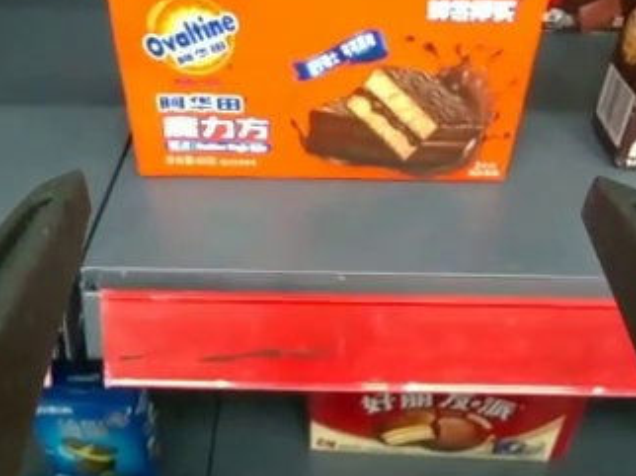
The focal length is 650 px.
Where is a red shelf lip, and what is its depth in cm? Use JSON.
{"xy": [186, 340], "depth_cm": 25.1}
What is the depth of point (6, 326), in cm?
8.5
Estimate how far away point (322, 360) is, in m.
0.254
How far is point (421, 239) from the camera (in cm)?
26.8
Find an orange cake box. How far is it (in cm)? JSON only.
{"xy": [326, 58], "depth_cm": 25.7}
